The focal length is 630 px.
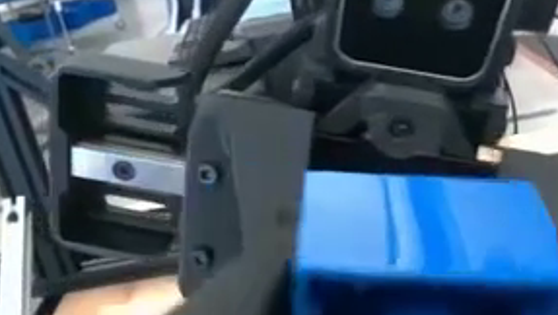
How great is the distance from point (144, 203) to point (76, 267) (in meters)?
0.48

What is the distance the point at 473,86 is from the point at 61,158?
0.369 ft

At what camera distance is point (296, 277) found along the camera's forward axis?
0.08 meters

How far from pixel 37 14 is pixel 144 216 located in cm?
487.6

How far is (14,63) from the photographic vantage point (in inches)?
21.54

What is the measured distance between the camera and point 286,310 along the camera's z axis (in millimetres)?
89

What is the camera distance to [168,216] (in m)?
0.19

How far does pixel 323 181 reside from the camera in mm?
89

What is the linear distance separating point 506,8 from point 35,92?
483 millimetres

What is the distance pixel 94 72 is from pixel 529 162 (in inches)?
4.45

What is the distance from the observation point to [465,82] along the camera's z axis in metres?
0.17

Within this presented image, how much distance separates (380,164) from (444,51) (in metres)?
0.04

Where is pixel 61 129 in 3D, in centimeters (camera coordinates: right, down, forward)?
(-5.7, -0.8, 16.9)

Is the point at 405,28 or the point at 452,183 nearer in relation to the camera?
the point at 452,183

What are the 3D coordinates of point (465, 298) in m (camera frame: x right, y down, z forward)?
(0.023, 0.017, 0.074)

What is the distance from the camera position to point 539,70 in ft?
11.09

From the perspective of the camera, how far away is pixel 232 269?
86mm

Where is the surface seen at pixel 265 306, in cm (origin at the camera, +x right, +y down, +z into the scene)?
(-0.1, 1.8, 7.8)

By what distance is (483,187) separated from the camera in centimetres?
8.7
